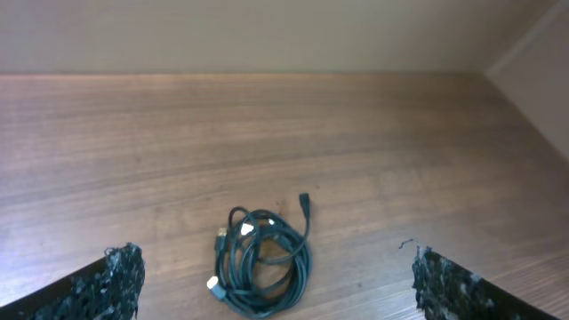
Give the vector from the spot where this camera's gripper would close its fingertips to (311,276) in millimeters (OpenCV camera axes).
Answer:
(38, 129, 308)

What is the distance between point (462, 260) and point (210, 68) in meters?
0.583

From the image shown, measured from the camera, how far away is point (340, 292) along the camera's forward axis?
40.1 centimetres

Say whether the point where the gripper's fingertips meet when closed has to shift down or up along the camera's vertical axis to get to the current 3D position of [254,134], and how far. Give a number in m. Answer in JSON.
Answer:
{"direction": "up", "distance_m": 0.081}

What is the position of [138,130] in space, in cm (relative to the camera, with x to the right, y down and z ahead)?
(-24.1, -5.0, 47.1)

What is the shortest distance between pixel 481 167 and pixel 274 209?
48.5cm

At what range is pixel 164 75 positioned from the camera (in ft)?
1.818

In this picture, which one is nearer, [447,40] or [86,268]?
[86,268]

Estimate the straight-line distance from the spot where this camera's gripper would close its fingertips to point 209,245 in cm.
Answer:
32.7

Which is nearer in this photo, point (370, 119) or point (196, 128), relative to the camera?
point (196, 128)

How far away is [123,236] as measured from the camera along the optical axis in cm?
37.4

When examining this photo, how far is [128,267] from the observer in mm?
86

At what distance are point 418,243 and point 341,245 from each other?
14.0 centimetres

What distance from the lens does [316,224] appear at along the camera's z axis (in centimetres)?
45.3

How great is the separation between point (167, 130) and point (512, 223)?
0.667 meters

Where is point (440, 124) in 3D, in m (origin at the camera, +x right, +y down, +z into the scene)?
(0.368, -0.087, 0.679)

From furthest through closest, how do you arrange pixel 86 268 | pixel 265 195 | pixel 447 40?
pixel 447 40 > pixel 265 195 > pixel 86 268

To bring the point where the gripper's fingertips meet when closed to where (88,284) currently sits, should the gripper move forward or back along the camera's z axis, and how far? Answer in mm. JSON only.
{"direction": "back", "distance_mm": 26}

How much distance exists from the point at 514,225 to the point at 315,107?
45.3cm

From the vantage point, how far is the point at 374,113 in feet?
2.112

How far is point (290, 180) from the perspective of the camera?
1.597ft

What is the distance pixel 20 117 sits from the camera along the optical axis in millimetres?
434

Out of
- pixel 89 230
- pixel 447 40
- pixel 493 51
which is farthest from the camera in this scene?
pixel 493 51

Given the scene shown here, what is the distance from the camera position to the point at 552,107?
731 millimetres

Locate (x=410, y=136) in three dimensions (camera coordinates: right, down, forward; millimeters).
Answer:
(273, -53, 627)

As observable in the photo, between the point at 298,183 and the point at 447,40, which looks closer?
the point at 298,183

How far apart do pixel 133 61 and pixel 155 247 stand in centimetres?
34.7
